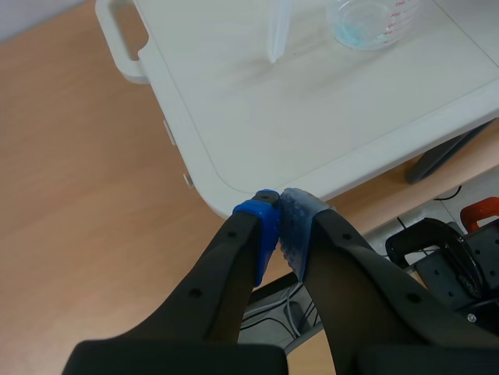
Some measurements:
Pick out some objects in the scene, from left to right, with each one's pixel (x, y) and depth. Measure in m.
1. white plastic tray: [328, 118], 0.264 m
2. clear measuring cup: [361, 24], 0.268 m

